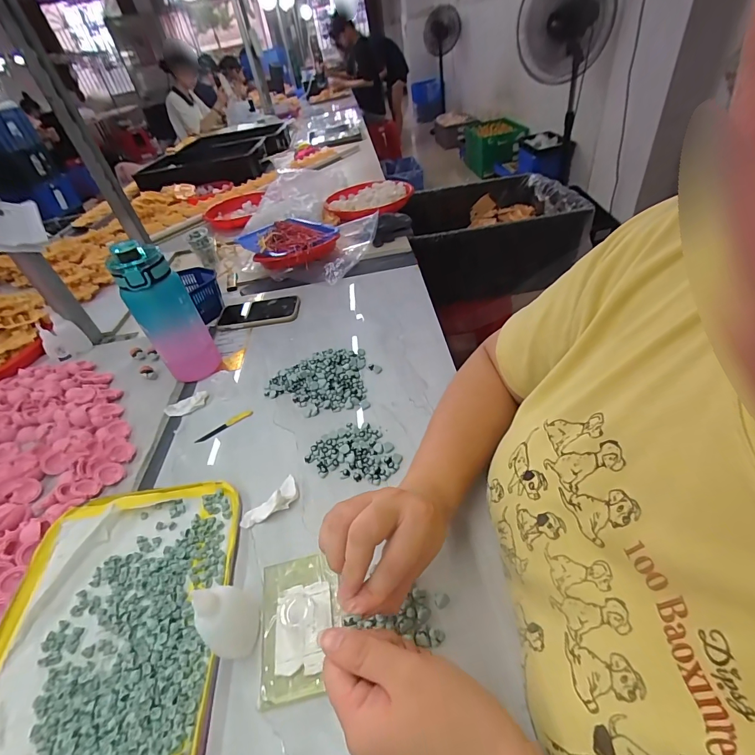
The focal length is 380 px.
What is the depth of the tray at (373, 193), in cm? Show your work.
Endpoints: (325, 208), (414, 189)
Real size ≈ 25.8 cm
Size in the image = √((414 − 325)² + (208 − 189)²) = 91 px
Distance = focal length × real size ÷ size in the image = 380 × 25.8 ÷ 91 = 107.7 cm
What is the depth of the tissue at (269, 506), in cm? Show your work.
Endpoints: (241, 527), (295, 481)
Real size ≈ 7.6 cm
Size in the image = √((295 − 241)² + (527 − 481)²) = 71 px
Distance = focal length × real size ÷ size in the image = 380 × 7.6 ÷ 71 = 40.7 cm
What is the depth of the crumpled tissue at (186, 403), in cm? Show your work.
Endpoints: (166, 415), (208, 393)
Real size ≈ 7.0 cm
Size in the image = √((208 − 166)² + (415 − 393)²) = 47 px
Distance = focal length × real size ÷ size in the image = 380 × 7.0 ÷ 47 = 56.6 cm
